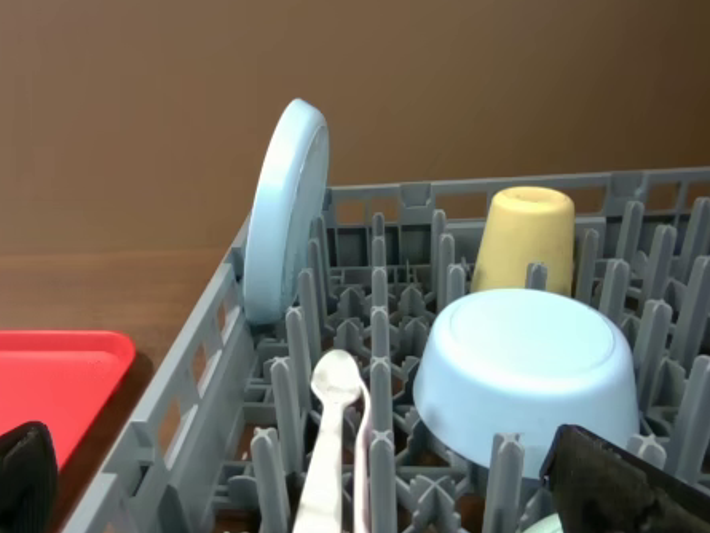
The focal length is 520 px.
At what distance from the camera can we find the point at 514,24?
53.0 cm

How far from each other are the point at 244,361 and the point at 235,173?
29.7 centimetres

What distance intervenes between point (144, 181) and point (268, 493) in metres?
0.479

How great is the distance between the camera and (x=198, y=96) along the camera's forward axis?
1.853ft

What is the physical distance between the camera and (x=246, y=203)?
619mm

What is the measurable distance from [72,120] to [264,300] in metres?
0.395

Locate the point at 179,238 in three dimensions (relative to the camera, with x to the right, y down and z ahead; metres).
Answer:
(-0.225, -0.036, 0.642)

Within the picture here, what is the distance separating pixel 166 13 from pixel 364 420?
1.543ft

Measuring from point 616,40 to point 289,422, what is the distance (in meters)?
0.495

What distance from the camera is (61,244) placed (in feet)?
2.131

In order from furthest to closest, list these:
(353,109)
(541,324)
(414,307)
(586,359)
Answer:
(353,109) → (414,307) → (541,324) → (586,359)

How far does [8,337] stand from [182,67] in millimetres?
331

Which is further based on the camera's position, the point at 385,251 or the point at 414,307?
the point at 385,251

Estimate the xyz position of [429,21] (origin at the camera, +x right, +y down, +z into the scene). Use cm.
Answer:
(7.5, -24.9, 52.9)

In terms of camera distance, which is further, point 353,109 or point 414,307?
point 353,109

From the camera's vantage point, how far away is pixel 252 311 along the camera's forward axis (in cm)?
37.5

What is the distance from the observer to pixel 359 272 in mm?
518

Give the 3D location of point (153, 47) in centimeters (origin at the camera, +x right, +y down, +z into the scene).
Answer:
(-22.0, -24.1, 54.2)

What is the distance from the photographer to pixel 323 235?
0.469m

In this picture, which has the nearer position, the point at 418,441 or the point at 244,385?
the point at 418,441

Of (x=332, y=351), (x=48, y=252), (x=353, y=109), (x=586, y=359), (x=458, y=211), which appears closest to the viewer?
(x=586, y=359)

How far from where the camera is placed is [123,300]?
0.533m

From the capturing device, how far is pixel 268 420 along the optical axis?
36.2 centimetres
